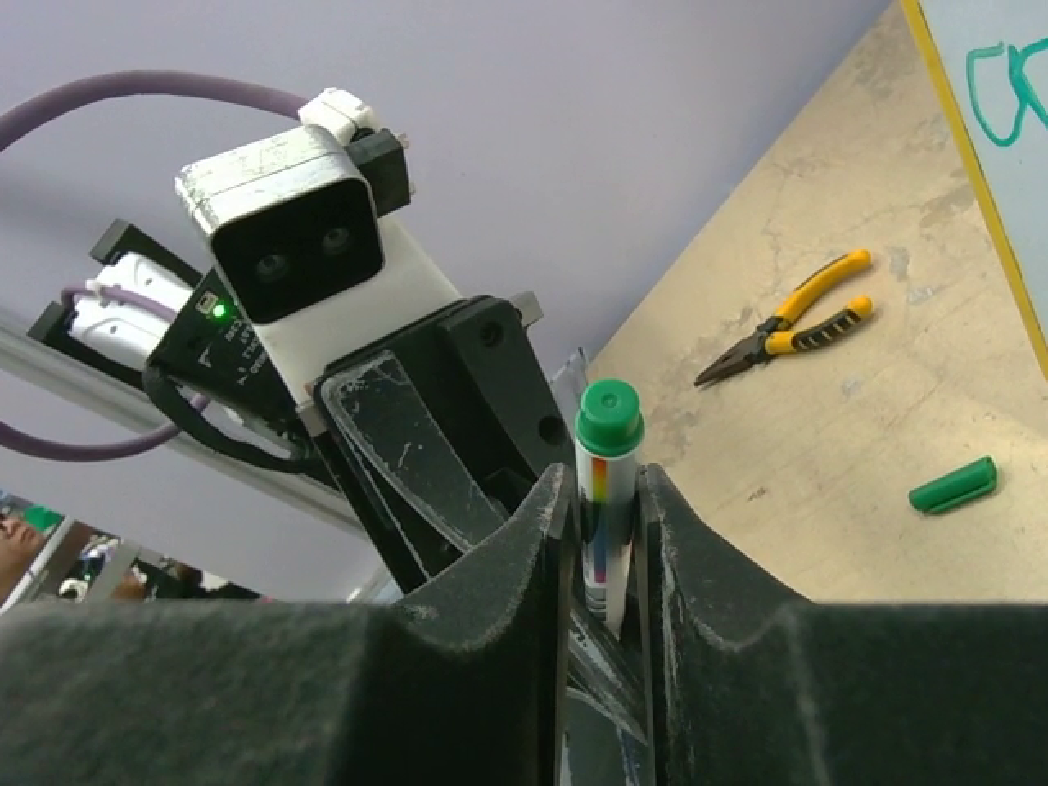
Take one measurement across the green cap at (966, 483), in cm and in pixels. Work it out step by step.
Actual span ≈ 4.2 cm
Edge pixels: (914, 509), (998, 469)
Span in pixels = sqrt((998 - 914)^2 + (509 - 469)^2) = 93 px
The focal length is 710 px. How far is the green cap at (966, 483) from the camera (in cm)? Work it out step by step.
Distance = focal length * actual span / span in pixels = 710 * 4.2 / 93 = 32.1 cm
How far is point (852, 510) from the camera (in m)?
0.385
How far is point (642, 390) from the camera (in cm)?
64.6
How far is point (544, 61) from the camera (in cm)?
64.8
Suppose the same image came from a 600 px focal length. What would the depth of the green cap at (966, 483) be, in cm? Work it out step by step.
Distance = focal length * actual span / span in pixels = 600 * 4.2 / 93 = 27.1 cm
